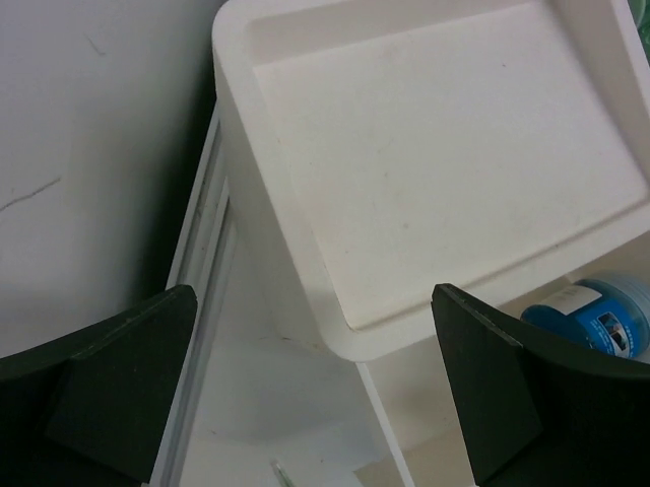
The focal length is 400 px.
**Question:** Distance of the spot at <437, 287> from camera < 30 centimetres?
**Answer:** Yes

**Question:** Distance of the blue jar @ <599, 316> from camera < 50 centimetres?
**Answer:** Yes

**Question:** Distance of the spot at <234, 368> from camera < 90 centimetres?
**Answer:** Yes

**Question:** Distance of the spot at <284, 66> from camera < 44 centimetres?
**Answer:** Yes

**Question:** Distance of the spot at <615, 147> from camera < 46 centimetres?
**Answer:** Yes

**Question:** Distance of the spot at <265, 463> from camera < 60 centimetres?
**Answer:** Yes

